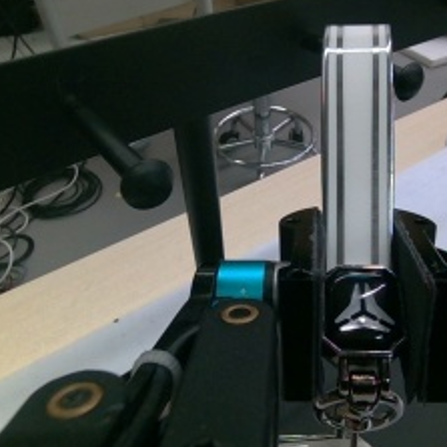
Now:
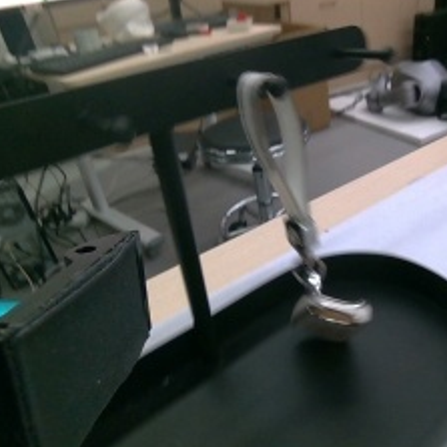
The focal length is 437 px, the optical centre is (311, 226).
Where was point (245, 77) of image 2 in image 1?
[343, 39]
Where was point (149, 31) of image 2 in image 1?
out of view
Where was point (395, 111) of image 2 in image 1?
hidden
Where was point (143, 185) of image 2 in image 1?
hidden
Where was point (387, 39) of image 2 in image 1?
out of view
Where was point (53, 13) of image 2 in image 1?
out of view
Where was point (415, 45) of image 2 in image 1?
out of view
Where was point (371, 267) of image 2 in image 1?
hidden
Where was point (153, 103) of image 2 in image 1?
[191, 75]
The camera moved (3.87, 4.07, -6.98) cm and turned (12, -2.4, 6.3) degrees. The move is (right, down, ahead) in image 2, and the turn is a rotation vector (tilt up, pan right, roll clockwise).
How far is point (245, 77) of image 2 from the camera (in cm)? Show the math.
Same point in image 1: (343, 39)
Lens distortion: small
Without the rotation = (343, 39) rotated by (-12, 2.4, -6.3) degrees = (344, 136)
Disparity in x = 344 - 245 = 99 px
Pixels from centre = 344 - 311 = 33 px
Depth = (focal length * move right - pixels from centre * move ahead) / disparity = (437 * 3.87 - 33 * (-6.98)) / 99 = (1691.19 - (-230.34)) / 99 = 1921.53 / 99 = 19.4 cm
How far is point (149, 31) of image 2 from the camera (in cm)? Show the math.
Same point in image 1: out of view, so can't triangulate
Estimated depth ~ 155.8 cm
